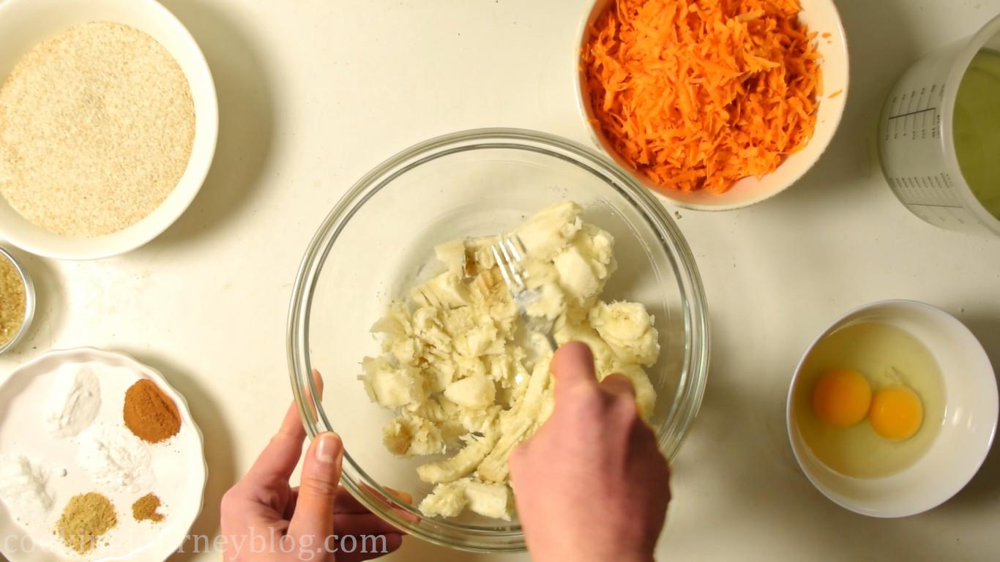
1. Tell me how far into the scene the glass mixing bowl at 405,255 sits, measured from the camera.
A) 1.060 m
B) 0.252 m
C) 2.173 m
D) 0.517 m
D
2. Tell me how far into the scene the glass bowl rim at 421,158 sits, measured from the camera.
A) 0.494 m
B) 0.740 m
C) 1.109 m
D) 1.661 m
A
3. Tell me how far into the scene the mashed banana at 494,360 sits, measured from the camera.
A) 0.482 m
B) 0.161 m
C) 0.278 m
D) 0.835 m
A
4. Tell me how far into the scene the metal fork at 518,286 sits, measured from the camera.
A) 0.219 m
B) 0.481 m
B
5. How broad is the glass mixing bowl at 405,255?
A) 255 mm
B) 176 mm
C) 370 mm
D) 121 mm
A
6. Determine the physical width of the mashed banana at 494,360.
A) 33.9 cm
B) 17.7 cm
B
